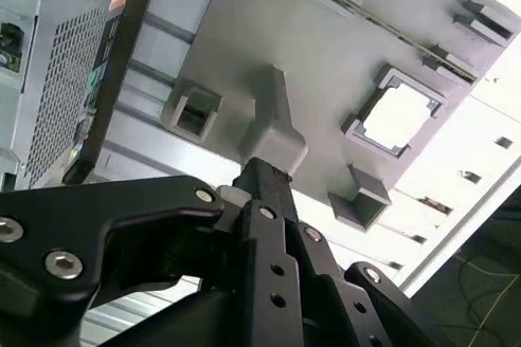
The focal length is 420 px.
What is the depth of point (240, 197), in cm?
13.5
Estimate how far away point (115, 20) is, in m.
0.298
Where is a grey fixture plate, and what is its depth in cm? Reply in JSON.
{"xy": [261, 21], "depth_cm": 31.9}
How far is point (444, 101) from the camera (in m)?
0.333
